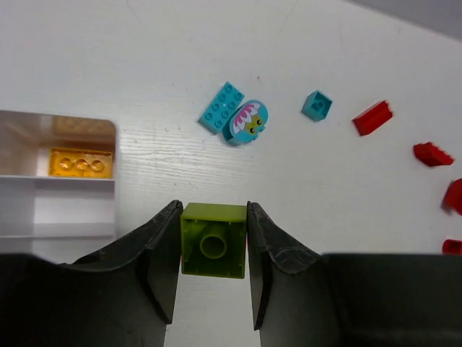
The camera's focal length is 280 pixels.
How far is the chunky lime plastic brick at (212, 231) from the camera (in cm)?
13.8
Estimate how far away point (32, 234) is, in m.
0.310
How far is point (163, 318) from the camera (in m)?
0.099
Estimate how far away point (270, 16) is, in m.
0.427
